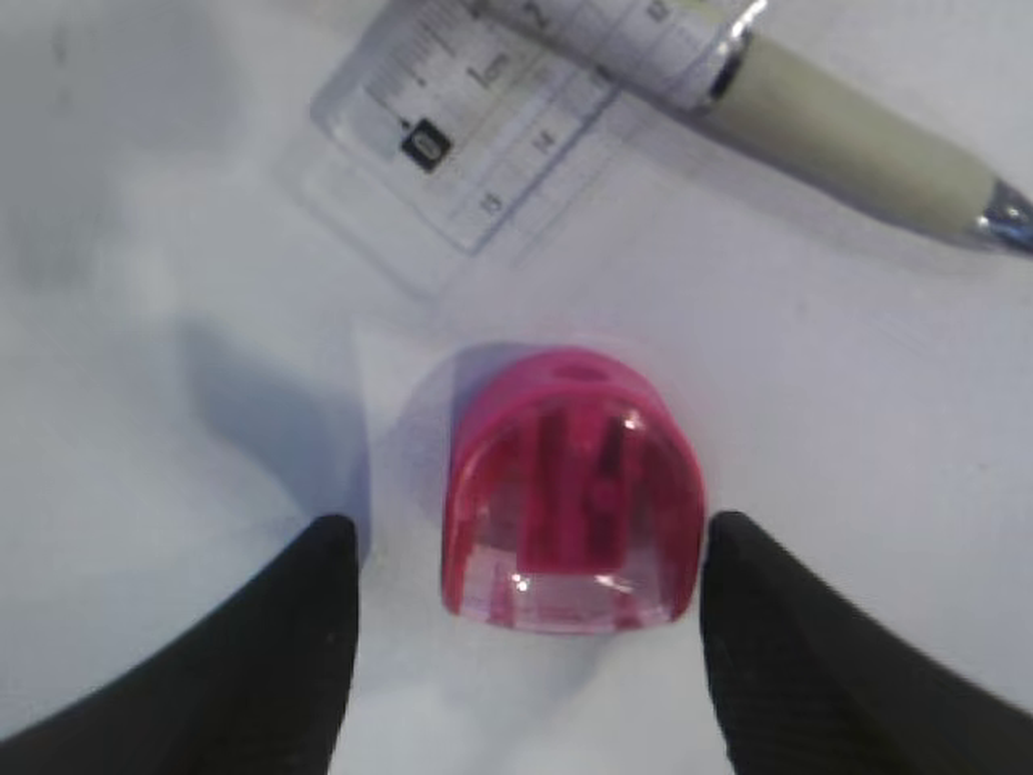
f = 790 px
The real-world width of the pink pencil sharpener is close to 1.3 inches.
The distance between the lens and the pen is 3.9 inches.
